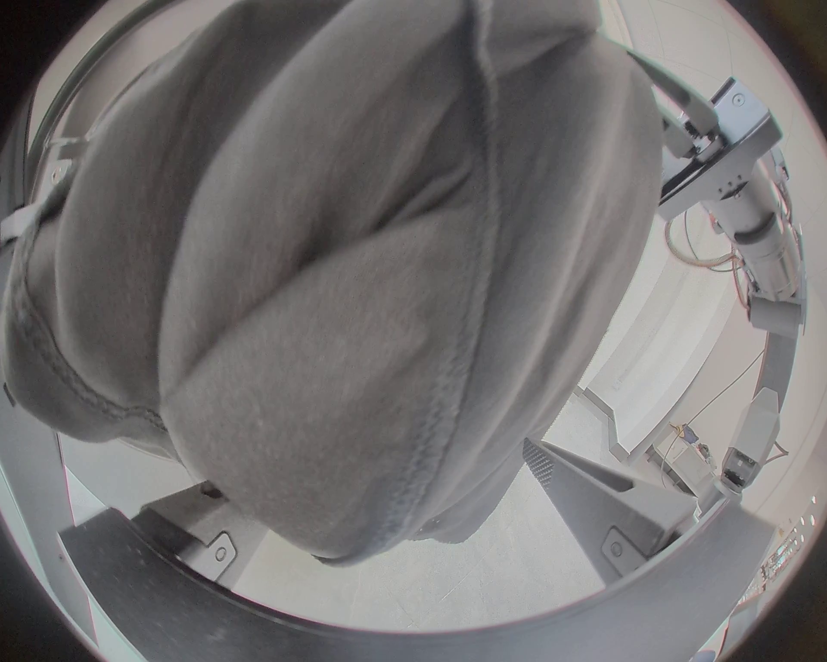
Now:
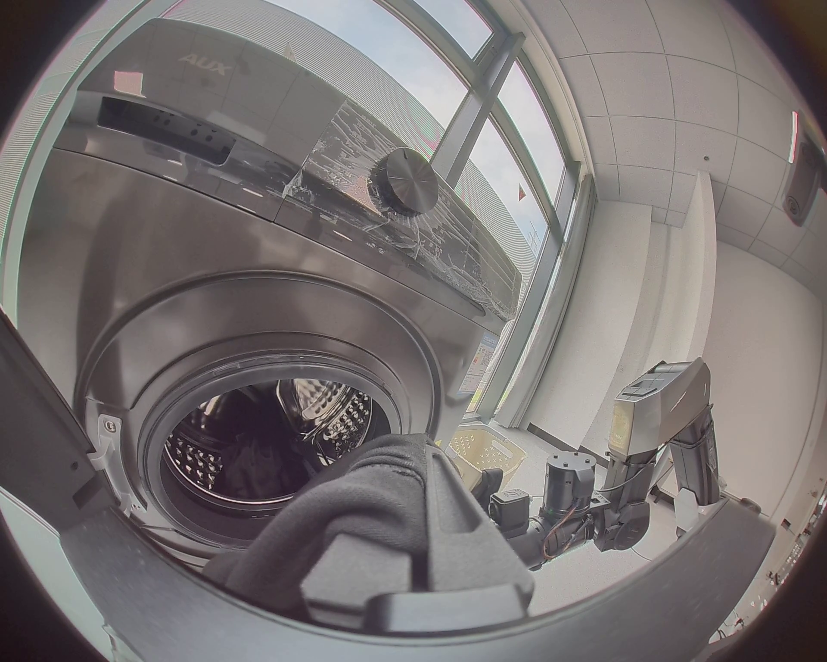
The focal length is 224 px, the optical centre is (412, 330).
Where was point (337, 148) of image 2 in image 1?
out of view
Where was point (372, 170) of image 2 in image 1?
out of view
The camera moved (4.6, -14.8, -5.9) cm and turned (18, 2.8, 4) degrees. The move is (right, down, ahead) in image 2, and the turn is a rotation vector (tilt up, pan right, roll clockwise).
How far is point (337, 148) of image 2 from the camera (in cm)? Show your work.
Same point in image 1: out of view, so can't triangulate
Depth ≈ 13.1 cm
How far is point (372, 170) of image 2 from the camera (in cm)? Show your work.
Same point in image 1: out of view, so can't triangulate
Depth ≈ 15.4 cm
